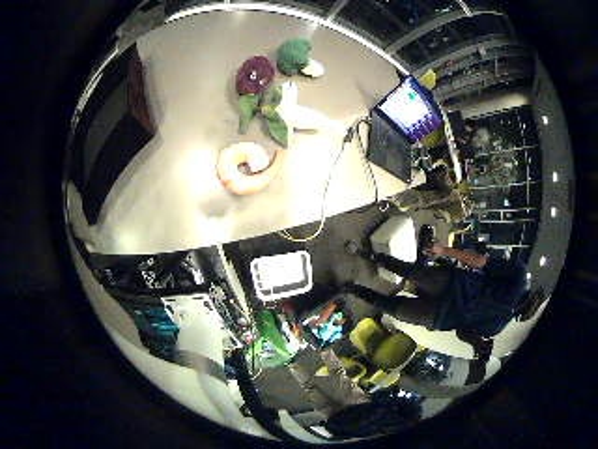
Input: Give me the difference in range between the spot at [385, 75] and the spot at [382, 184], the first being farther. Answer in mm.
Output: 157
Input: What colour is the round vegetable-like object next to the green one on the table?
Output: Dark purple
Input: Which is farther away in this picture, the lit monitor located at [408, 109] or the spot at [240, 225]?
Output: lit monitor located at [408, 109]
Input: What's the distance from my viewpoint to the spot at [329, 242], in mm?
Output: 1151
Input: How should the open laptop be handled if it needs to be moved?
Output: Close it gently and mind the cables
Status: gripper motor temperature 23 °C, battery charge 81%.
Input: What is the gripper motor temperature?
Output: 23 °C
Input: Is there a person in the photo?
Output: Yes, on the right side
